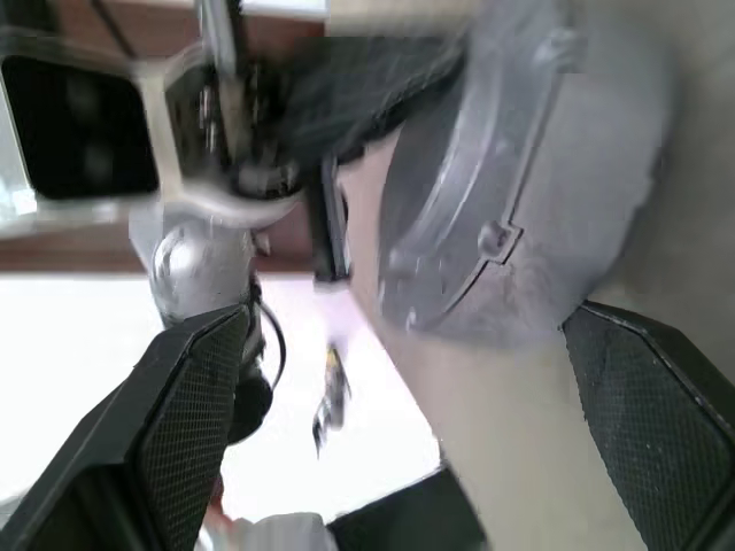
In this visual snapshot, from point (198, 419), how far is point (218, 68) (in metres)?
0.107

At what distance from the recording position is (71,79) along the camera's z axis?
0.115 meters

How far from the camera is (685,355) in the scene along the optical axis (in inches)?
2.67

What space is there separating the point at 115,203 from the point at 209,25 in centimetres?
6.0

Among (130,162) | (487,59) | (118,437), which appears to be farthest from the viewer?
(130,162)

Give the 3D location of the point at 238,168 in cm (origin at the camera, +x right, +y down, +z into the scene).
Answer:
(-3.9, -3.4, 14.1)

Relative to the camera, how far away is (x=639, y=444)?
7.1 centimetres

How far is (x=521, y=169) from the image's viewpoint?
0.074m

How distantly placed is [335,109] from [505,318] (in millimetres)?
66

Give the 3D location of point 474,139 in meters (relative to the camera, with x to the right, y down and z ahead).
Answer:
(0.019, -0.023, 0.077)

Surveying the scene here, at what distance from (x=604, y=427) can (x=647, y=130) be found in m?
0.053

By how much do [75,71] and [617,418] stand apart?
0.483 feet

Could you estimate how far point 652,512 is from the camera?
0.067 m

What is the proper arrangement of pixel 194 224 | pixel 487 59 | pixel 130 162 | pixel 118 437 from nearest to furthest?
pixel 118 437
pixel 487 59
pixel 130 162
pixel 194 224

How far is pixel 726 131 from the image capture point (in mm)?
77

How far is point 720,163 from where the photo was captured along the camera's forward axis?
0.078 meters

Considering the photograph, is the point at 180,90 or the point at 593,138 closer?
the point at 593,138

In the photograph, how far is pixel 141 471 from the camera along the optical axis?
2.24 inches

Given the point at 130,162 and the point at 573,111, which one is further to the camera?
the point at 130,162

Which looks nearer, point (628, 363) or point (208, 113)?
point (628, 363)

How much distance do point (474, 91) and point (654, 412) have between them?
0.060 m

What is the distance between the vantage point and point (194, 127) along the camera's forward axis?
0.139 metres

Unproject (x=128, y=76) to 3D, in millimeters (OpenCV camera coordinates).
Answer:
(-69, -58, 130)
